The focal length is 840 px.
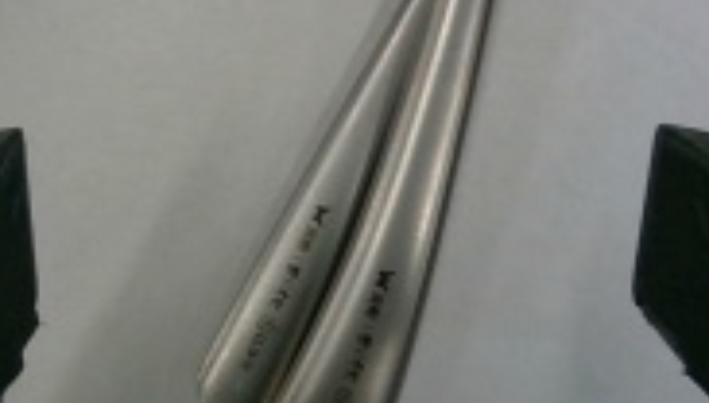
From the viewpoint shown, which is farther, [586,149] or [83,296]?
[586,149]

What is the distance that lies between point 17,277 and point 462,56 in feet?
0.319

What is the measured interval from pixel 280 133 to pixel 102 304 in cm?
4.3

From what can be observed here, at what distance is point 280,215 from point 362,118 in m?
0.023

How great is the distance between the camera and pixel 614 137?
162 millimetres

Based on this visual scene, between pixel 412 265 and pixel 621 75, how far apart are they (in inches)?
2.24

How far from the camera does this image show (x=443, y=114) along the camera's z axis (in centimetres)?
15.5

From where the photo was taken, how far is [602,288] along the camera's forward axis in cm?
15.6

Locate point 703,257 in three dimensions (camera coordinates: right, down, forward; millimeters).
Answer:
(32, 5, 83)

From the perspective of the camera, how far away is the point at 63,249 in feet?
0.457

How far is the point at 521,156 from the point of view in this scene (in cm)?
15.8

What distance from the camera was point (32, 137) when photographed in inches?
5.58

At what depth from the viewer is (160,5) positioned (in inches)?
5.91

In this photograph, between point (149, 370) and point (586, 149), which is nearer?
point (149, 370)

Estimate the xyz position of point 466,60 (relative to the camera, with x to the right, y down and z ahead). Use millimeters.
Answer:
(21, -27, 159)

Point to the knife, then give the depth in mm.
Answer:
(459, 40), 158 mm

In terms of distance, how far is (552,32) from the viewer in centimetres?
16.4
